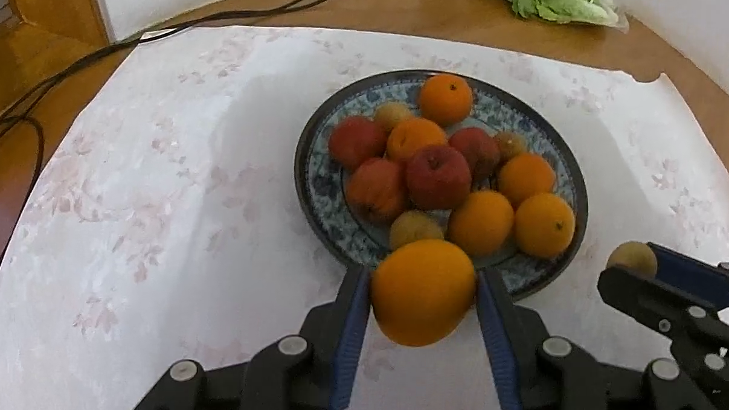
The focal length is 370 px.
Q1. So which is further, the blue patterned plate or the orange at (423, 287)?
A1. blue patterned plate

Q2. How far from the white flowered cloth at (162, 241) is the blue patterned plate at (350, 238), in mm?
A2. 108

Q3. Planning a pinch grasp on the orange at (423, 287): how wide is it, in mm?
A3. 35

